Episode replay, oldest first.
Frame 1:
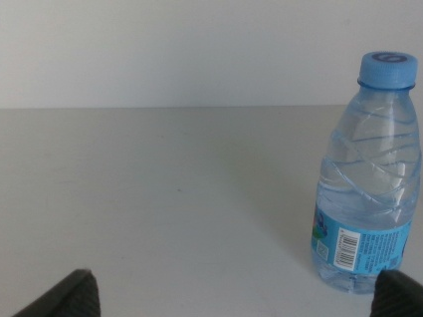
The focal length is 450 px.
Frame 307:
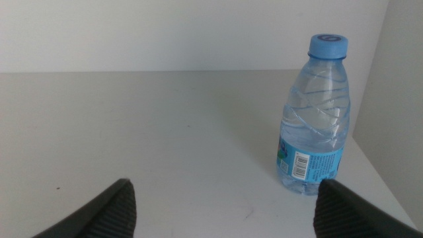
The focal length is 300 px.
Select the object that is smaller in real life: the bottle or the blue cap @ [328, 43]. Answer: the blue cap
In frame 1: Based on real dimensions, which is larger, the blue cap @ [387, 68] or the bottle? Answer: the bottle
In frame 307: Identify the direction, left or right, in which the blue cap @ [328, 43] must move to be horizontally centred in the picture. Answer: left
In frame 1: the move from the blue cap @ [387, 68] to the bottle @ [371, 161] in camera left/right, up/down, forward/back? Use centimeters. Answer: left 0cm, down 5cm and forward 2cm
